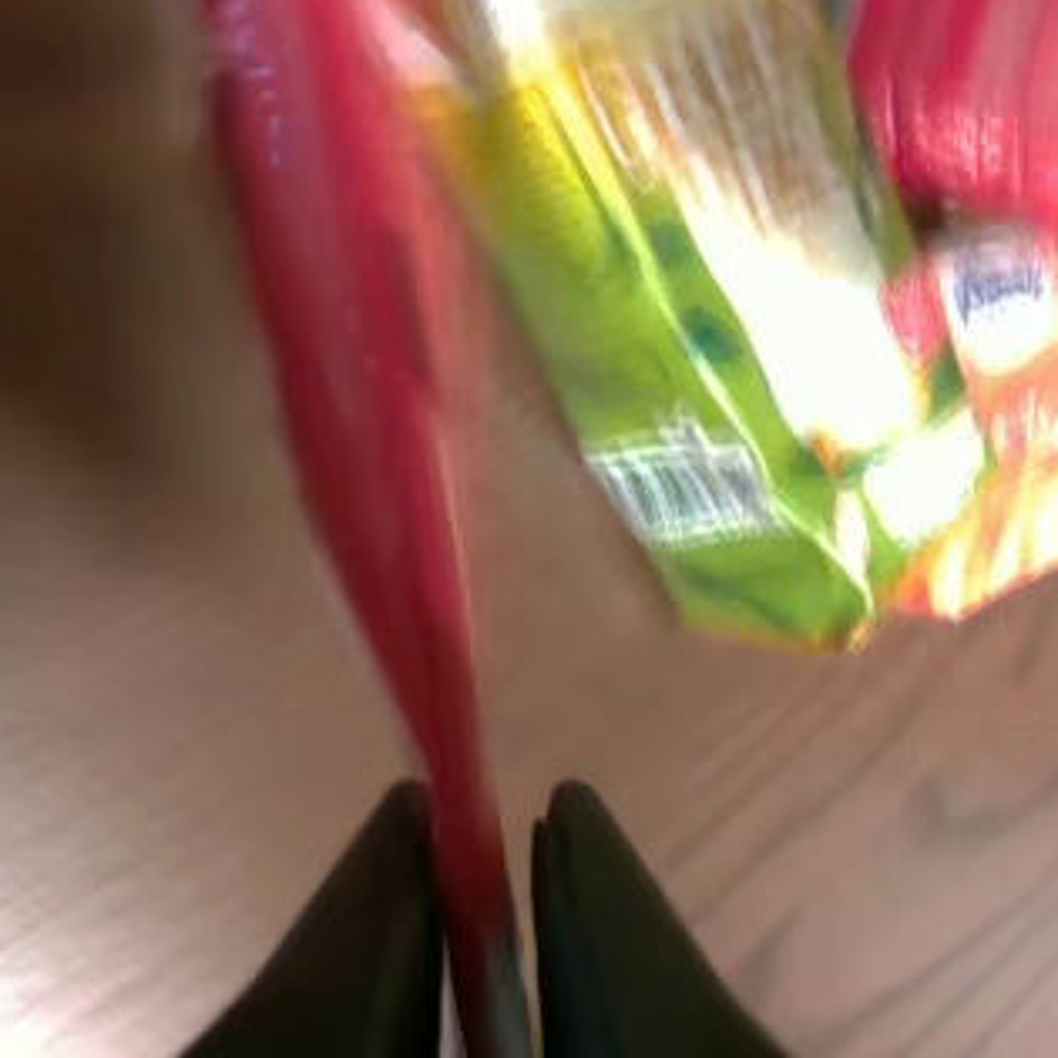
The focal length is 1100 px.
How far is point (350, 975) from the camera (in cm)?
6.2
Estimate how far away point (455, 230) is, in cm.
18.0
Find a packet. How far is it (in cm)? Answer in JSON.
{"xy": [646, 129], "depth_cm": 15.9}
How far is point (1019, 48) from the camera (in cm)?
20.8
